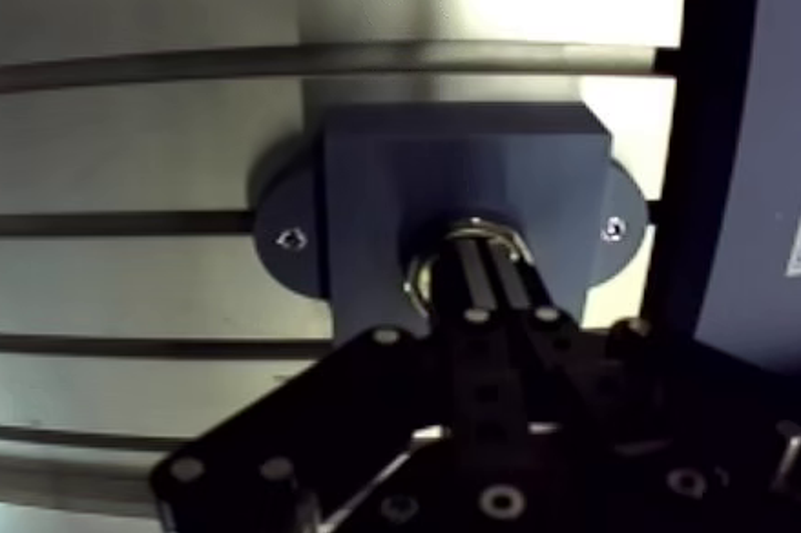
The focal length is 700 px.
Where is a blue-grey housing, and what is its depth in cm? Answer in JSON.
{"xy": [380, 179], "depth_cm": 17.7}
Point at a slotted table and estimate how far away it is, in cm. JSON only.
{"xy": [42, 50], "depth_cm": 18.4}
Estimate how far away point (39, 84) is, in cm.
19.2
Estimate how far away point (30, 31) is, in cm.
18.1
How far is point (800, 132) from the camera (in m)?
0.190
